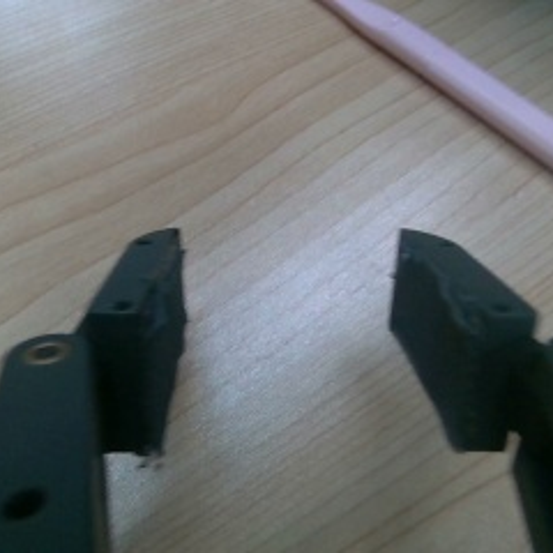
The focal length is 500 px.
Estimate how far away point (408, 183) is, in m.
0.142
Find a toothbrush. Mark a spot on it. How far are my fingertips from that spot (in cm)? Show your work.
Where the fingertips would meet: pixel (302, 285), depth ≈ 11.2 cm
Toothbrush: pixel (517, 114), depth ≈ 15.1 cm
Forward = object depth - fingertip depth = 15.1 - 11.2 = 3.9 cm
Right of the fingertips ≈ 6.9 cm
Down from the fingertips ≈ -5.1 cm
Distance = sqrt(forward^2 + right^2 + down^2) = sqrt(3.9^2 + 6.9^2 + (-5.1)^2) = 9.4 cm
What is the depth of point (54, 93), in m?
0.153
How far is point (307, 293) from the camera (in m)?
0.126
